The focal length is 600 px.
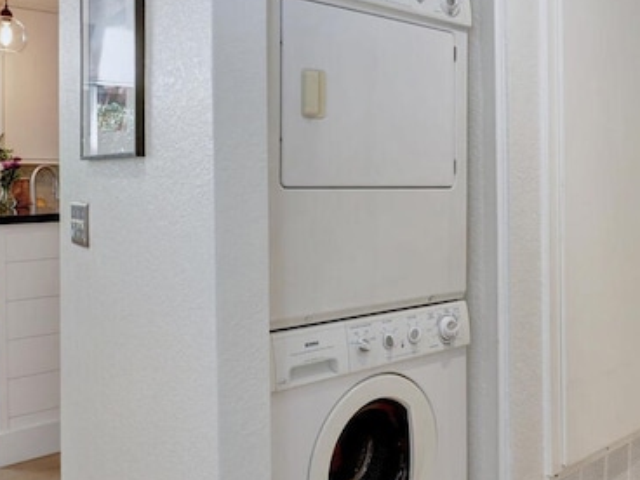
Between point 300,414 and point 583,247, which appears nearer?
point 300,414

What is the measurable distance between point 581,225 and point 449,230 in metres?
0.50

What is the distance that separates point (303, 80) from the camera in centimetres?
132

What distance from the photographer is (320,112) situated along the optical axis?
1359 mm

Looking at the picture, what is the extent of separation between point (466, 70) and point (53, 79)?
3.32 m

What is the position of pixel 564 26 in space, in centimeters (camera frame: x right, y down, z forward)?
(71, -63, 183)

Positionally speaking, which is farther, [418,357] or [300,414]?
[418,357]

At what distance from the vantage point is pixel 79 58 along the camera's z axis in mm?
1616

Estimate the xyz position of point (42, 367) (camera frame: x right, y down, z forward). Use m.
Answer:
(-1.26, 0.58, 2.65)

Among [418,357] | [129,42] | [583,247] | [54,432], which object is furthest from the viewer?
[54,432]

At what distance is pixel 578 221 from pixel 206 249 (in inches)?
49.5

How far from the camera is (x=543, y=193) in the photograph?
5.95 feet

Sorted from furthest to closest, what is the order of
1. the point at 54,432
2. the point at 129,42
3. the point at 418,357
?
the point at 54,432 → the point at 418,357 → the point at 129,42

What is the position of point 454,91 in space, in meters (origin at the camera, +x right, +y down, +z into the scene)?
(0.36, -0.41, 1.67)

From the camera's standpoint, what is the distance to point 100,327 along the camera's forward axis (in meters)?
1.59

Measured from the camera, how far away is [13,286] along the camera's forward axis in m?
2.54

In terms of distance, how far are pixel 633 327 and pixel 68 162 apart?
191 cm

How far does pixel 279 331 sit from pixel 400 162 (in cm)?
53

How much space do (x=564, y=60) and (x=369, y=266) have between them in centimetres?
92

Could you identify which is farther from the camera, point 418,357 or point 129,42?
point 418,357

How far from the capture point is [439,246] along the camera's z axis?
166 centimetres

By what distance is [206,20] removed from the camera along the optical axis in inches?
43.4

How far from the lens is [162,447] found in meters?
1.31
